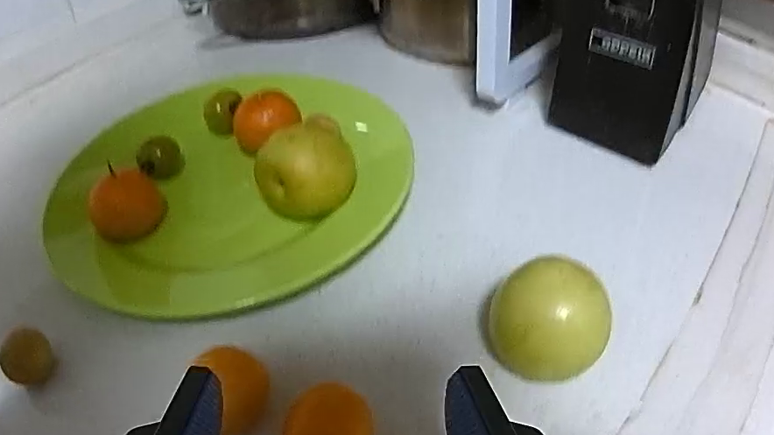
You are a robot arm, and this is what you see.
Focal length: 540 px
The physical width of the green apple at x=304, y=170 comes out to five centimetres.
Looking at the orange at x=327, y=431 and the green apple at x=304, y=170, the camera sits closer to the orange.
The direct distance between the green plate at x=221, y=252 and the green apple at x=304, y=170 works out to six centimetres.
